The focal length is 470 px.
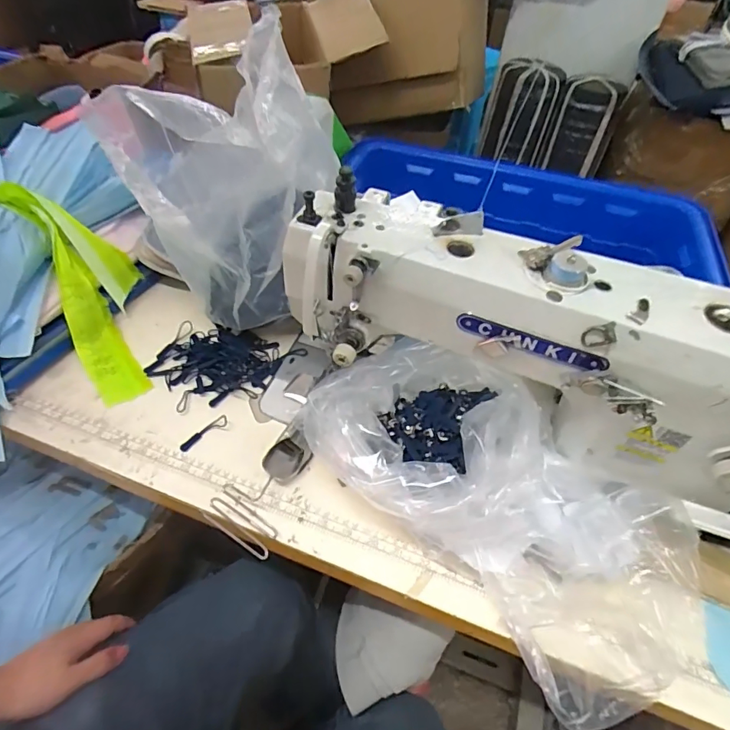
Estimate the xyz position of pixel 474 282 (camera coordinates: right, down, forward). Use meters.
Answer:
(0.084, -0.064, 0.361)

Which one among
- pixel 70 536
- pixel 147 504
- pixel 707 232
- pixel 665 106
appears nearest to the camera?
pixel 70 536

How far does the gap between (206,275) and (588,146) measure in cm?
131.9

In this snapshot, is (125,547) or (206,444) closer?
(206,444)

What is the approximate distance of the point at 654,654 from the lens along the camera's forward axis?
353 mm

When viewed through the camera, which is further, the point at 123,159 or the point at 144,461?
the point at 144,461

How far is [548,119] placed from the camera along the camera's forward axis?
139.7 centimetres

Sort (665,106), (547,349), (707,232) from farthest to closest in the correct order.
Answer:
1. (665,106)
2. (707,232)
3. (547,349)

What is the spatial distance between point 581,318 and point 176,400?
41.8 cm

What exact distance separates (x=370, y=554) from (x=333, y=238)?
0.945 ft

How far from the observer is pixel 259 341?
1.871ft

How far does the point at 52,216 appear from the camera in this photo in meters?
0.533

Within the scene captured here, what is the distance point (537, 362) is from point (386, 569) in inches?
9.03

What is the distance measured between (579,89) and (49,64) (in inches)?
54.27

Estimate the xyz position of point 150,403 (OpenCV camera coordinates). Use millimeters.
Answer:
(-240, 43, 514)

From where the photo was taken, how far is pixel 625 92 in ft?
4.302

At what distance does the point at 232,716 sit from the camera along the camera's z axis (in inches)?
21.47

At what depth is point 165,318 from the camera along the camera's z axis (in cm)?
60.9

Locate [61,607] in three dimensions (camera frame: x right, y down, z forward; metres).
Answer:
(-0.401, 0.320, 0.604)

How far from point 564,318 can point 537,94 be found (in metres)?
1.272

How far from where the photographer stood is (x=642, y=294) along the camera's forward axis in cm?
36.1

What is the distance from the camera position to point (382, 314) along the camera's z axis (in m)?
0.417
